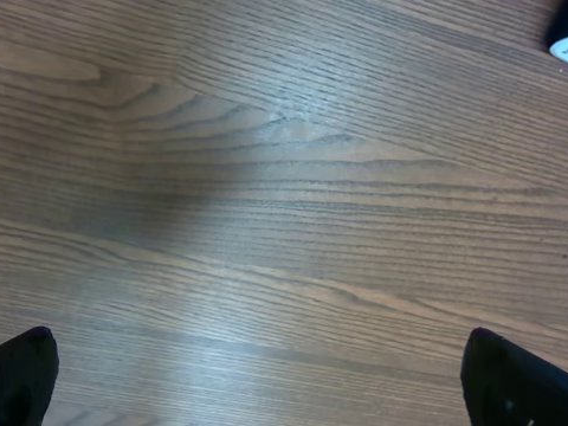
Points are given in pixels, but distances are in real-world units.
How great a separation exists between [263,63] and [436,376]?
12.90 inches

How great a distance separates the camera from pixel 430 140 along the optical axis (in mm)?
311

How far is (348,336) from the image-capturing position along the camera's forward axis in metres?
0.349

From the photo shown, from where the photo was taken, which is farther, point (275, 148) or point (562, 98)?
point (562, 98)

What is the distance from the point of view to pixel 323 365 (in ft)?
1.160

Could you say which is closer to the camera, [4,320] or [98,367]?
[4,320]

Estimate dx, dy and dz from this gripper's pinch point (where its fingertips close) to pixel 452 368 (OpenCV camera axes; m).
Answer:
(0.049, 0.003, 0.000)

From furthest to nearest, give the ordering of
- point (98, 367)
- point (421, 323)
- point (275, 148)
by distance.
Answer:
1. point (421, 323)
2. point (98, 367)
3. point (275, 148)

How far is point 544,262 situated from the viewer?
0.365 meters

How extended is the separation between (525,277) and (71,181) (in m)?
0.396

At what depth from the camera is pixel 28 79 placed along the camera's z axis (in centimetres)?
24.6

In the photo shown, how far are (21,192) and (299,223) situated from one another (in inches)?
8.25

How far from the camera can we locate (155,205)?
285mm

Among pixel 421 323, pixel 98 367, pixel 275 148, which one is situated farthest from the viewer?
pixel 421 323

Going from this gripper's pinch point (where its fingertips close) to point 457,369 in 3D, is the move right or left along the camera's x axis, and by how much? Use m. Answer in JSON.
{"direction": "right", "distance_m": 0.049}

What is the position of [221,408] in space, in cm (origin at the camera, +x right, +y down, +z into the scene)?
(-5.7, 18.0, 34.7)

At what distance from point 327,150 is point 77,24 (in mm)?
194

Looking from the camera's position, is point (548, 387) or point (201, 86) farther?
point (201, 86)

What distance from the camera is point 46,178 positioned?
10.41 inches

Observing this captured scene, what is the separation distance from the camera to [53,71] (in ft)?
0.812

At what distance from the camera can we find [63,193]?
10.61 inches

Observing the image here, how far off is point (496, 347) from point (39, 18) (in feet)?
0.982

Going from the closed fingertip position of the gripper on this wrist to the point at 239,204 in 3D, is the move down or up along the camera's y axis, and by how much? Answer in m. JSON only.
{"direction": "up", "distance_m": 0.041}

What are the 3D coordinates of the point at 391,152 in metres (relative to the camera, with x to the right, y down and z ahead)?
(0.083, -0.048, 0.308)

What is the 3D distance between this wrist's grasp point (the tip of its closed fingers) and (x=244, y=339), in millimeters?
249

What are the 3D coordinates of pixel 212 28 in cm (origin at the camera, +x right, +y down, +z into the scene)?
(-4.9, -12.6, 26.0)

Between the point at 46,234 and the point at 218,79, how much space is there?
17.3 centimetres
